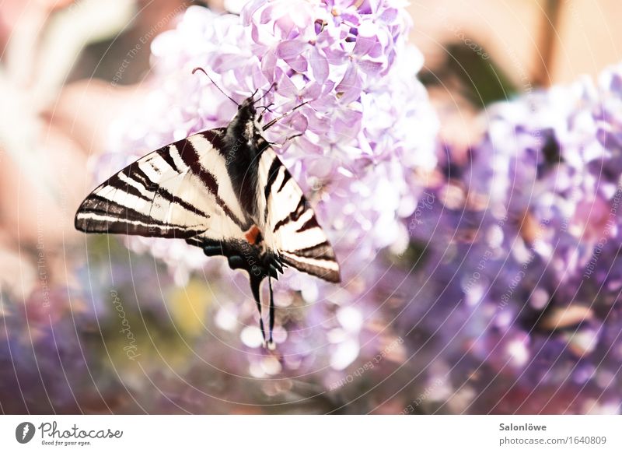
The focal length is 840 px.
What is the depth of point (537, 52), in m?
0.199
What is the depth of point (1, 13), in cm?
19.6
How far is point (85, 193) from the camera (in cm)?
19.5
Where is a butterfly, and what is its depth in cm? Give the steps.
Pixel: (219, 203)
Edge pixels: (110, 177), (326, 238)
Span in the image = sqrt((326 - 110)^2 + (238 - 177)^2) = 224 px
Physical span ≈ 5.1 cm
Distance = focal length * physical span / span in the image = 840 * 5.1 / 224 = 19.1 cm
